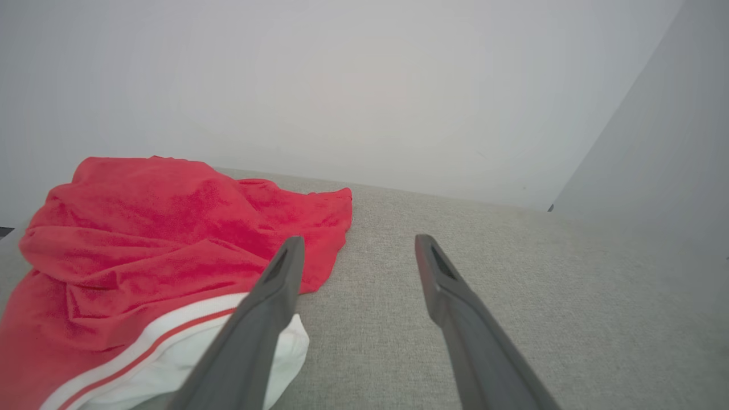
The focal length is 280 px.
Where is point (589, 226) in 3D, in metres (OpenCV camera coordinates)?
(0.351, 0.045, 0.425)

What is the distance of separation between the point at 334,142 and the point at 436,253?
0.490 m

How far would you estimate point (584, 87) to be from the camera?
522mm

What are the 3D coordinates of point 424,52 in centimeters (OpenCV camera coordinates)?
(10.2, -24.7, 47.0)

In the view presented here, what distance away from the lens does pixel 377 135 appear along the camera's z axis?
557mm

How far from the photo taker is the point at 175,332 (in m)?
0.156

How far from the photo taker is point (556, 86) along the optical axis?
51.9 cm

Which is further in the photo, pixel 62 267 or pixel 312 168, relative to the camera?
pixel 312 168

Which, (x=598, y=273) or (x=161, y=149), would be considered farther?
(x=161, y=149)

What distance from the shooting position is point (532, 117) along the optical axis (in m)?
0.553

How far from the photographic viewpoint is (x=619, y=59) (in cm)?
49.4

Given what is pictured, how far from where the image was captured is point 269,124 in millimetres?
530

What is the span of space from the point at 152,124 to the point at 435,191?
0.589 meters

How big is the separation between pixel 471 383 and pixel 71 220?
27.4 centimetres

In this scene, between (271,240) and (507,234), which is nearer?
(271,240)

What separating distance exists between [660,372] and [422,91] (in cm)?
47.6

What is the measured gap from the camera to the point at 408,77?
0.495m

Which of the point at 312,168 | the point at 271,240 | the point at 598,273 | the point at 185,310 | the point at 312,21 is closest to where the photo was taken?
the point at 185,310

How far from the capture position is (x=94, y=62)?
0.448 metres

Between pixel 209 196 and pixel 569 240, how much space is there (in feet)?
1.449

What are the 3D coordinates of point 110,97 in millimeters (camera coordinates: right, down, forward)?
(-455, -181, 483)

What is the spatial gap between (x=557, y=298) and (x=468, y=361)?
27.9 cm

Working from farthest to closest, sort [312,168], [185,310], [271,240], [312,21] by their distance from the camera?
[312,168] > [312,21] > [271,240] > [185,310]
